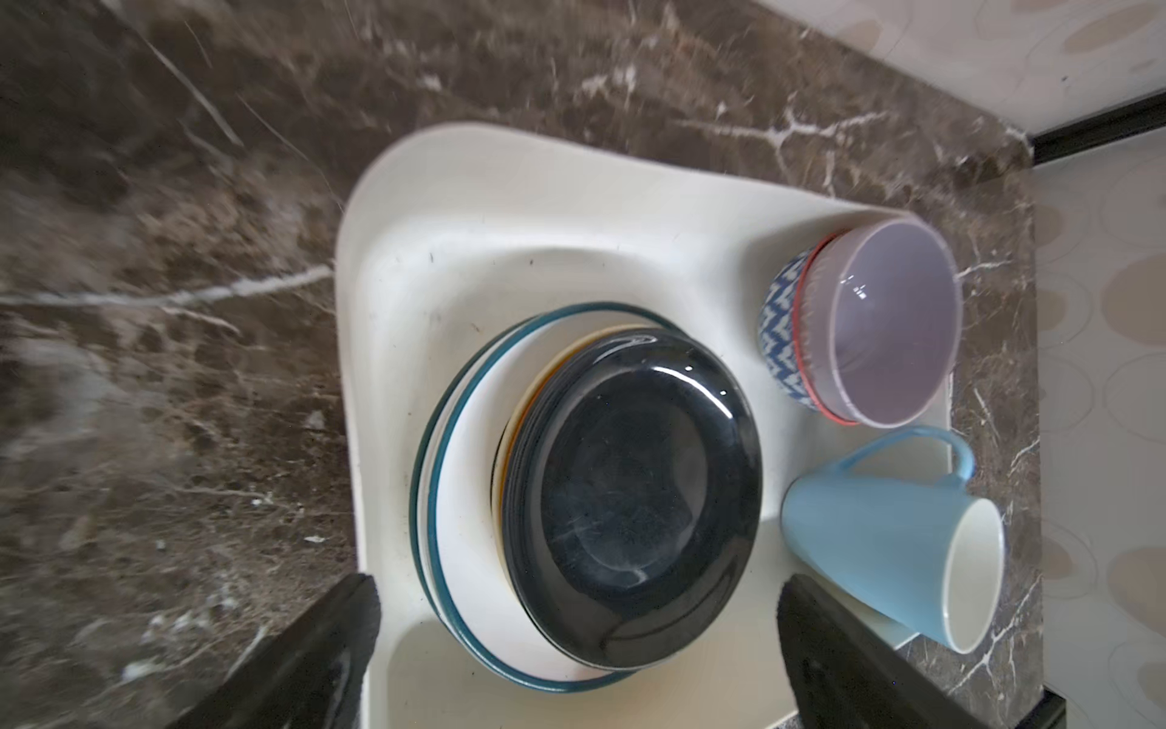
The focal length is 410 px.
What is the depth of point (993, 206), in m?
0.483
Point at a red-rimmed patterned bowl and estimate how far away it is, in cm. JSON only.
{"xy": [778, 328], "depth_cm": 25.1}
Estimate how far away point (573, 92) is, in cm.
24.1
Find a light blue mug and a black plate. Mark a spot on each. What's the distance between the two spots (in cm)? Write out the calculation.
Light blue mug: pixel (876, 542), depth ≈ 25.0 cm
Black plate: pixel (630, 499), depth ≈ 20.6 cm
Difference in the image plane ≈ 16.1 cm
Depth difference = 25.0 − 20.6 = 4.4 cm
Distance = √(difference in the image plane² + depth difference²) = √(16.1² + 4.4²) = 16.7 cm
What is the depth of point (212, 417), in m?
0.169
